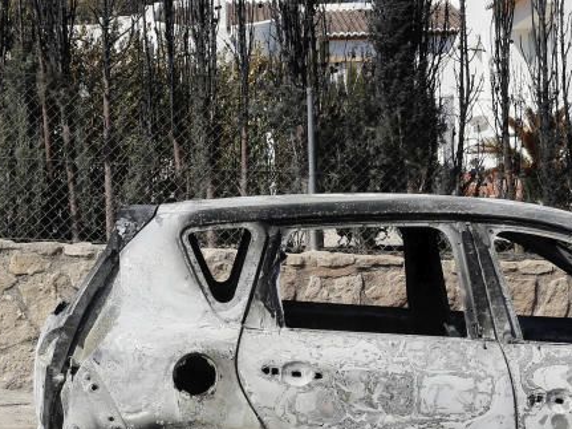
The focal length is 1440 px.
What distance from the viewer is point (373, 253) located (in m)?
10.5

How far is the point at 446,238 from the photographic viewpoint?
20.1 ft

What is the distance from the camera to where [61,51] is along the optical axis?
12029mm

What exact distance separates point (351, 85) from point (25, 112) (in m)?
2.69

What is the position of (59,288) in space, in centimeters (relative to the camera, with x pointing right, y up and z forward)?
(-161, -53, 1030)

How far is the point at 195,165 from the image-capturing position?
38.2 ft

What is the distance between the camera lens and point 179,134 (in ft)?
38.8

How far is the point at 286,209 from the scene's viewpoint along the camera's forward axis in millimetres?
6088

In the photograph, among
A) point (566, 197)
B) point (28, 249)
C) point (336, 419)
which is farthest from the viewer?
point (566, 197)

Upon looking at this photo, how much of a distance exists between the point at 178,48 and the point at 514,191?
310cm

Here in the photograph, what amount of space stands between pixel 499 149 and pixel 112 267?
23.4ft

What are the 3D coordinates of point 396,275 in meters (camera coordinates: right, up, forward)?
(0.79, -0.44, 10.32)

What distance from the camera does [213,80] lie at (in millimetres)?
11899

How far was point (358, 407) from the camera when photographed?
5738 mm

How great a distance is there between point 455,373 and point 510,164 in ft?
22.4

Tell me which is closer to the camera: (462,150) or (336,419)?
(336,419)

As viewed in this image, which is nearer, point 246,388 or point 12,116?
point 246,388

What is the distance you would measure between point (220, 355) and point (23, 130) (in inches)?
247

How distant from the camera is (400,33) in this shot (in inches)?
480

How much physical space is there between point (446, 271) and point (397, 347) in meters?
3.86

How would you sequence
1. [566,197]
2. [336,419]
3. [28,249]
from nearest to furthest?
[336,419] → [28,249] → [566,197]

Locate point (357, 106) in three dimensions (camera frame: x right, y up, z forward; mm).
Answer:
(592, 887, 11928)
